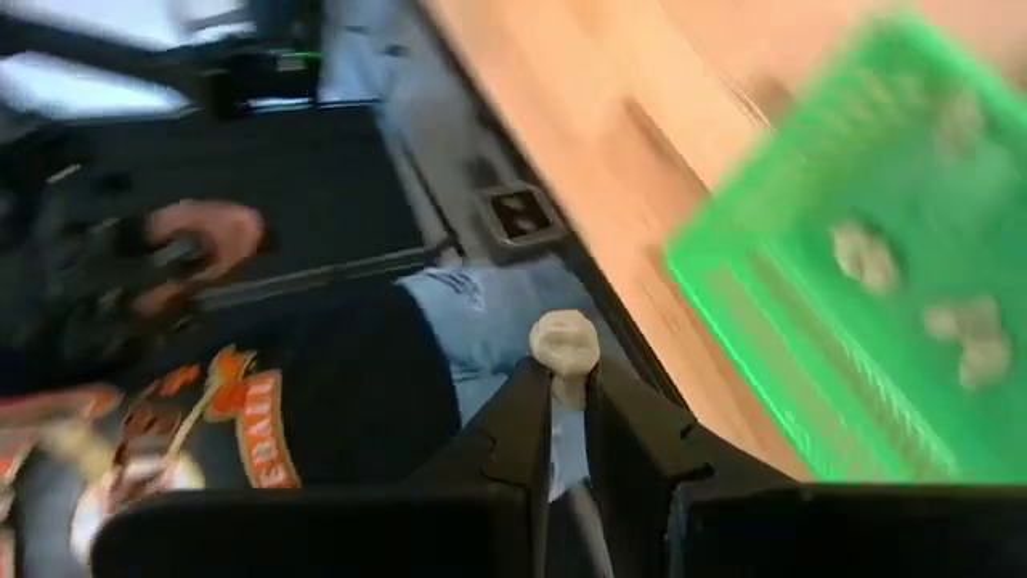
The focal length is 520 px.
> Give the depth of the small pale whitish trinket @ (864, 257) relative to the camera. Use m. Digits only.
0.200
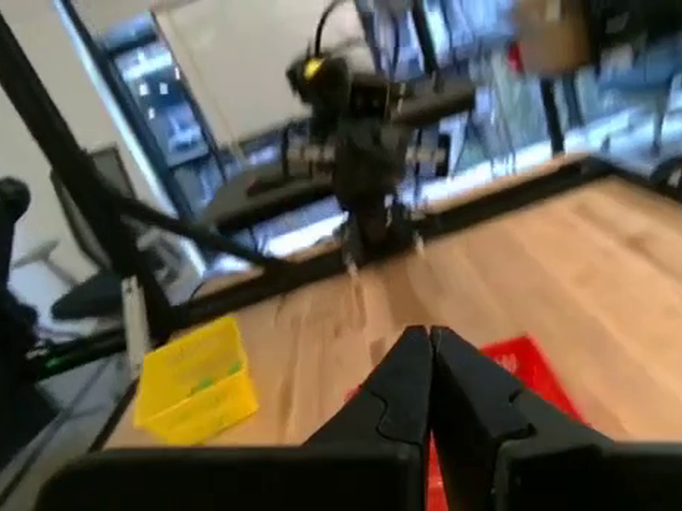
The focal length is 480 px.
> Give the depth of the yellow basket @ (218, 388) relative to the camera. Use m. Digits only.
0.458
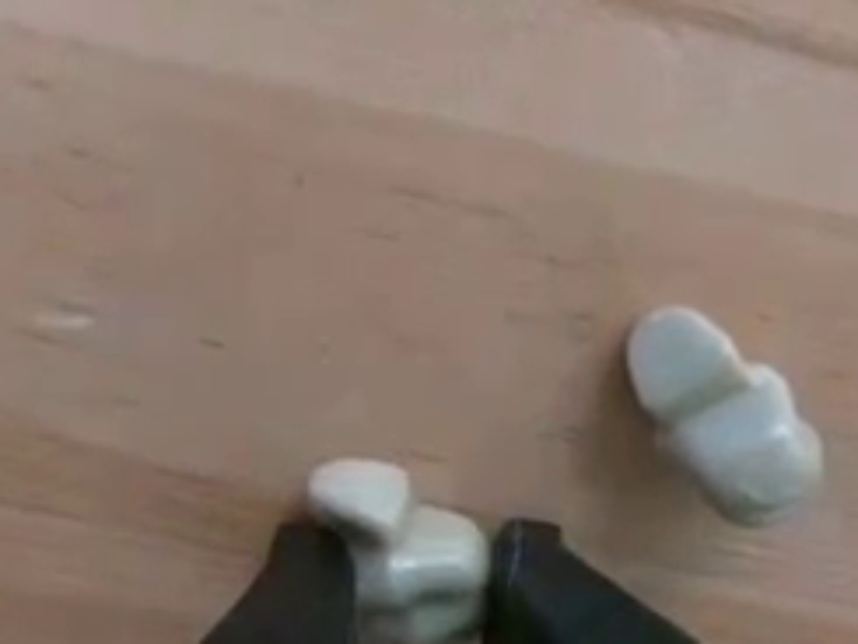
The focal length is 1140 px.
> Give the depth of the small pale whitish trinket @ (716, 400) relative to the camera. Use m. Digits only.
0.097
